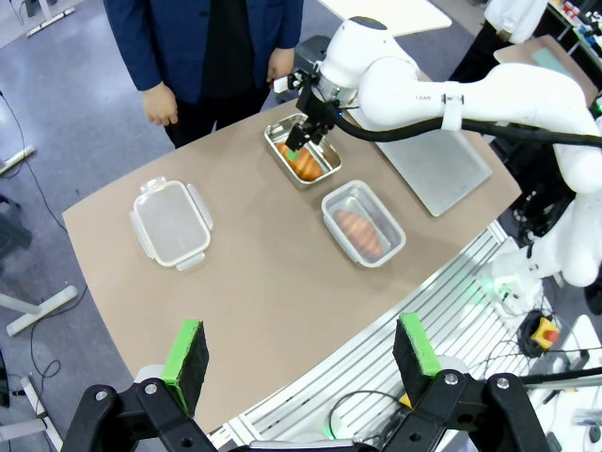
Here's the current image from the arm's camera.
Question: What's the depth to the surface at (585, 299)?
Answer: 6.6 feet

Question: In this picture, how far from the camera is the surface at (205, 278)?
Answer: 2.3 feet

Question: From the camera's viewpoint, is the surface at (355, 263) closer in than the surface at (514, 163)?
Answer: yes

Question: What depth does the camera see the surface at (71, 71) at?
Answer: 6.1 feet

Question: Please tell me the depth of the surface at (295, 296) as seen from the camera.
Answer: 2.3 feet

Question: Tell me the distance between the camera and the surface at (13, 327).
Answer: 4.1 feet

